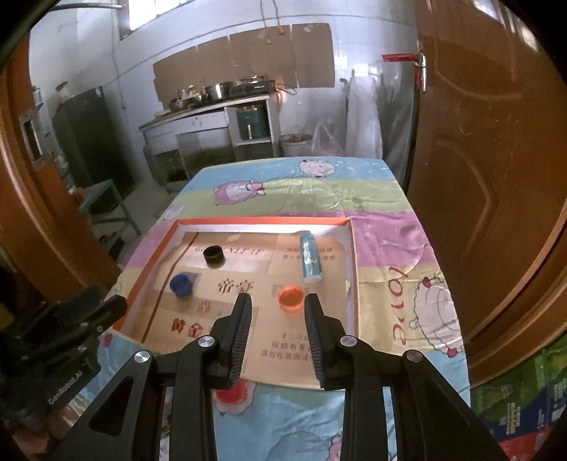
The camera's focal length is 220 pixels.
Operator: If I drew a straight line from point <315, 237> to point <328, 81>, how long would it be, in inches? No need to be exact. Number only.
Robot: 74
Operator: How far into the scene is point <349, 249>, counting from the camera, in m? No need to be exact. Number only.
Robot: 0.28
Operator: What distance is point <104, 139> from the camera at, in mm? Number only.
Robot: 1741
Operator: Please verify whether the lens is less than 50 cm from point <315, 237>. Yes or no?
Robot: yes
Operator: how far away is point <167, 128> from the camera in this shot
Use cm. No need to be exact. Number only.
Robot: 149
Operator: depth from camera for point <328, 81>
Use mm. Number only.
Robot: 1515
